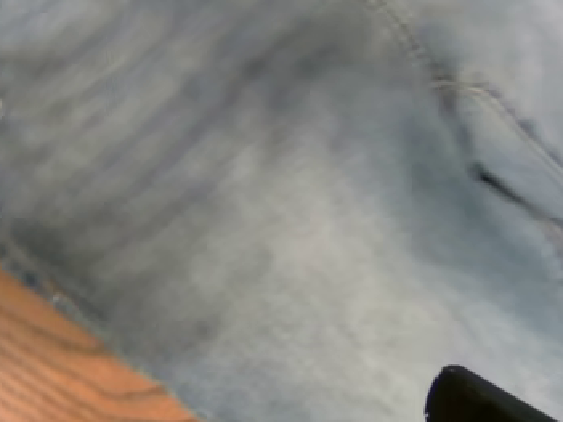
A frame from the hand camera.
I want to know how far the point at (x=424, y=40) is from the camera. around 29.1 cm
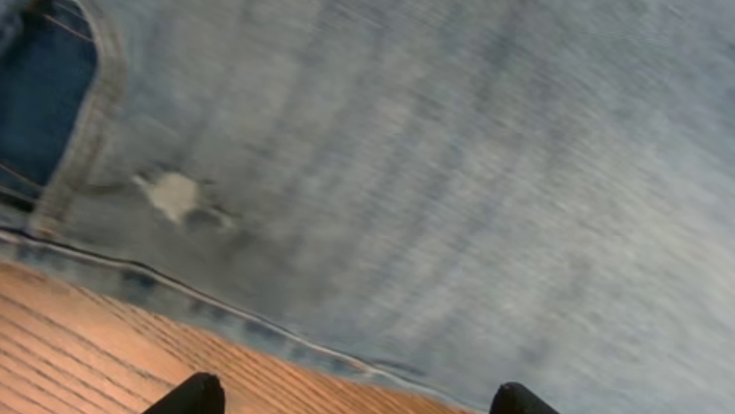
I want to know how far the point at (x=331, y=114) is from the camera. around 21.4 cm
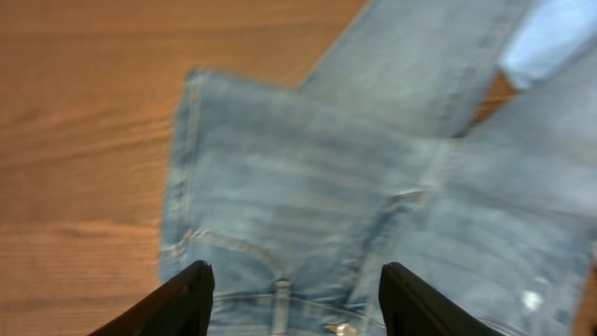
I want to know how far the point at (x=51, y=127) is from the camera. around 32.0 cm
